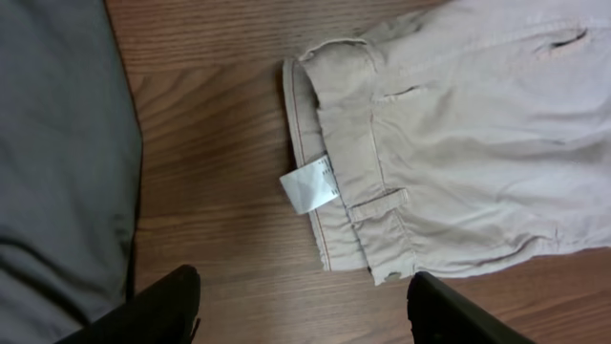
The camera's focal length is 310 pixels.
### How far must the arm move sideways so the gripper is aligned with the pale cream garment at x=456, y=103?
Right by 13.6 centimetres.

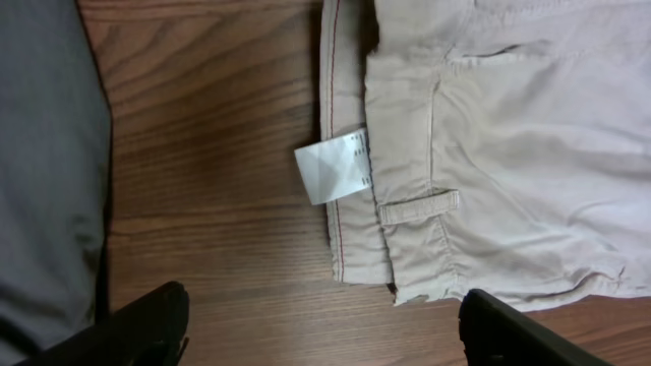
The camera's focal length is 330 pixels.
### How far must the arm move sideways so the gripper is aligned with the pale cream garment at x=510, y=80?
Right by 11.4 centimetres.

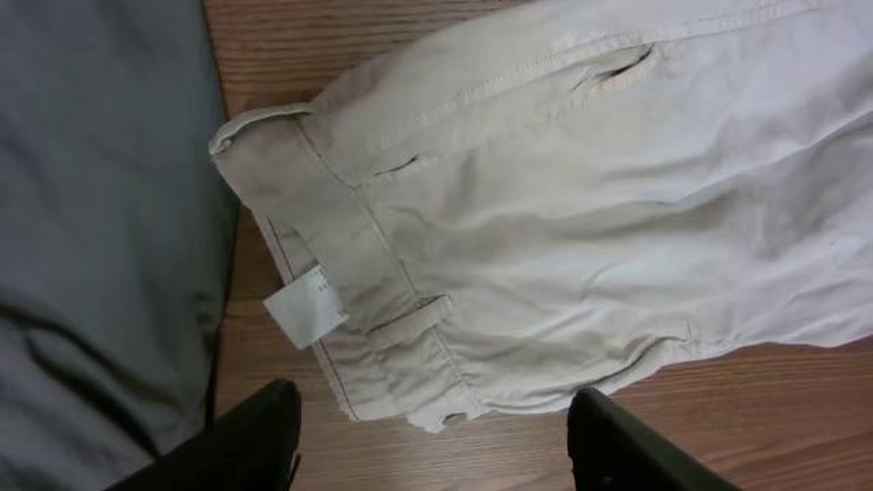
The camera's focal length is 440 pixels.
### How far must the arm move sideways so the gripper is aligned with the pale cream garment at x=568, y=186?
Right by 7.8 centimetres.

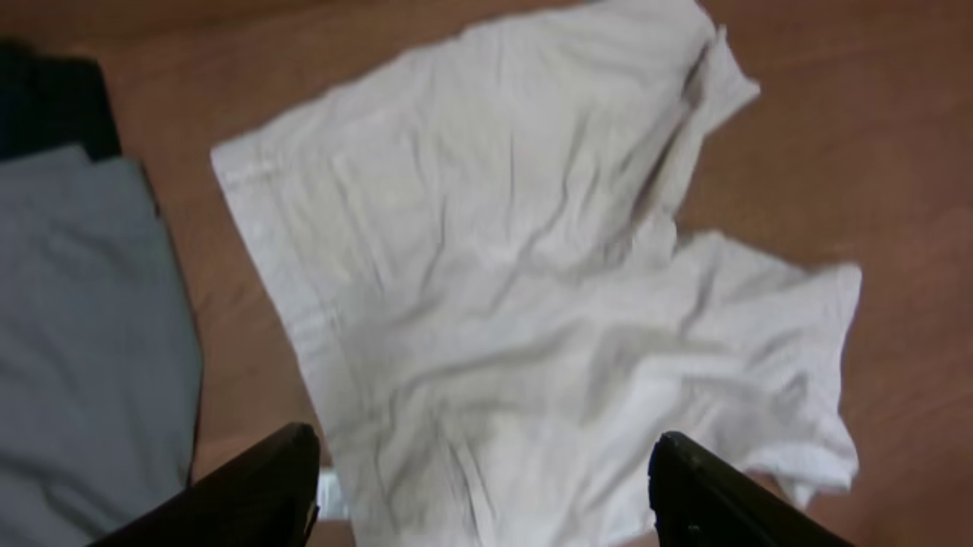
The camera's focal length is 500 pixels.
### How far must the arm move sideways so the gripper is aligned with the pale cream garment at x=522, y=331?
Right by 3.2 centimetres.

